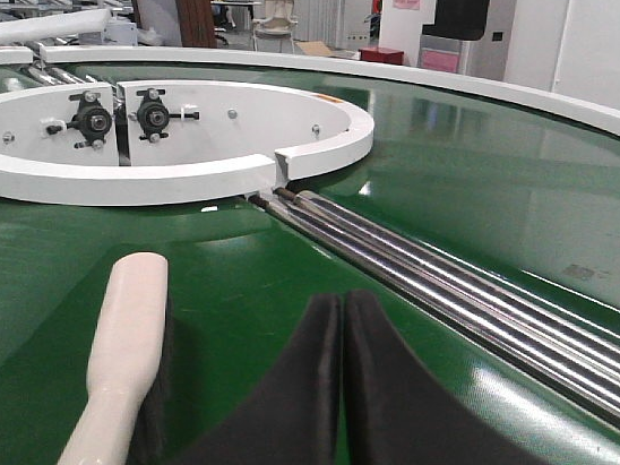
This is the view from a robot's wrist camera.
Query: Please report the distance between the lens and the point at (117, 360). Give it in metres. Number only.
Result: 0.291
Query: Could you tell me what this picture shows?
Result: It shows a glossy green surface with a curved white barrier, some long metal rods, a pale rounded object at the lower left, and a room with a chair in the background.
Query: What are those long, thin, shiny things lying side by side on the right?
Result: Metal rods or rails
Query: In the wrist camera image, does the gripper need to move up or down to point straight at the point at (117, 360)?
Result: down
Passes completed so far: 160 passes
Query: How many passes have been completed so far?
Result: 160 passes have been completed so far.
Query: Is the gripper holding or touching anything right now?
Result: It doesn't appear to be holding anything.
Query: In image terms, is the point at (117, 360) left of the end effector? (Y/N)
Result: Y
